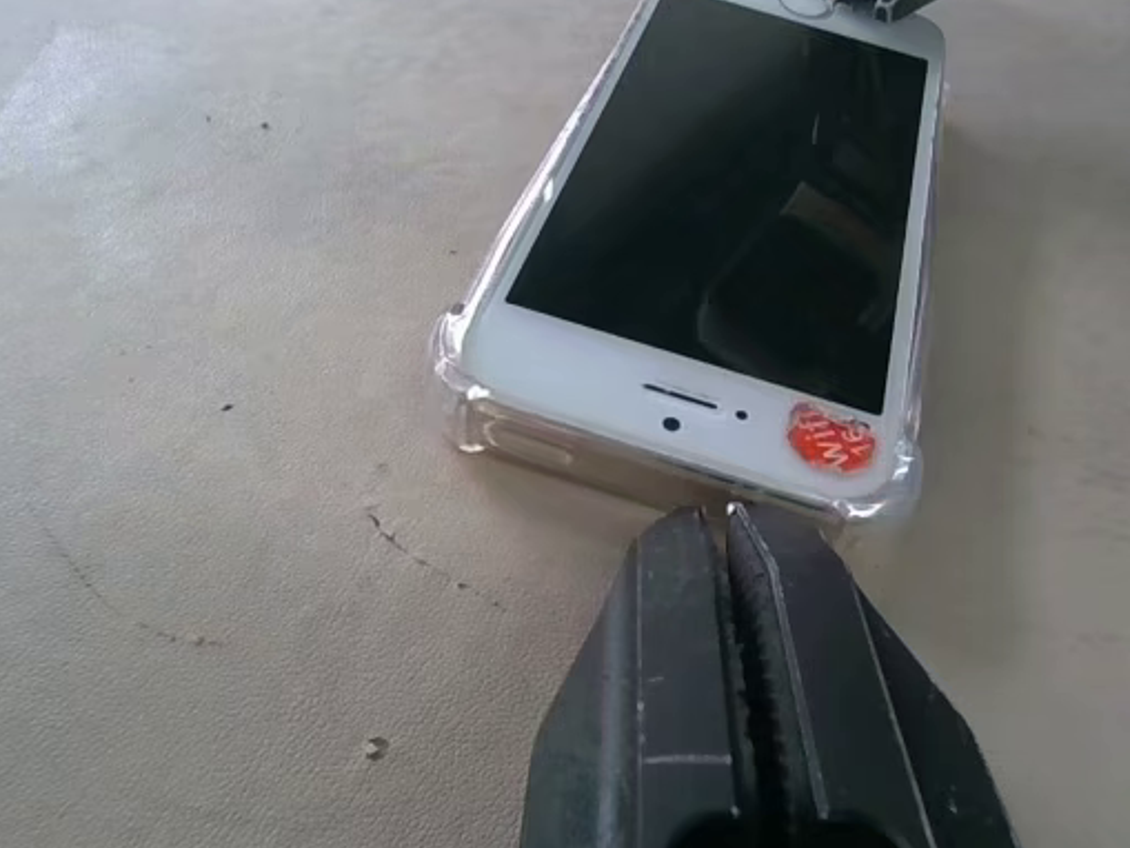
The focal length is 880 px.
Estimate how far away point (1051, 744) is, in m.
0.09
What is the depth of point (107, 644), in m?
0.09
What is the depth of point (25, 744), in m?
0.08
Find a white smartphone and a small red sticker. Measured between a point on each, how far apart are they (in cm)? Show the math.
White smartphone: at (704, 294), depth ≈ 12.1 cm
Small red sticker: at (831, 442), depth ≈ 10.3 cm
Gap across the image ≈ 2.5 cm
Depth gap = 12.1 - 10.3 = 1.8 cm
Distance = √(gap across the image² + depth gap²) = √(2.5² + 1.8²) = 3.1 cm
